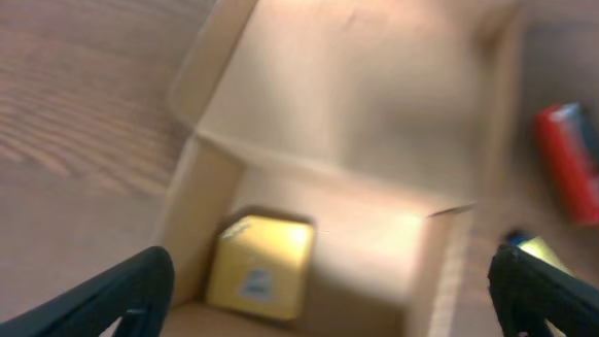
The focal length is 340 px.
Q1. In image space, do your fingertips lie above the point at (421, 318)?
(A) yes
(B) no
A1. (A) yes

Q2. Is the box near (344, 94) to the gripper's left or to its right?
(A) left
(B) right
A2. (B) right

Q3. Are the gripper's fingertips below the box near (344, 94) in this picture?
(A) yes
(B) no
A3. (A) yes

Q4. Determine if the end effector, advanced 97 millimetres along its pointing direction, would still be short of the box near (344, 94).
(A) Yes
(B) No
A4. (A) Yes

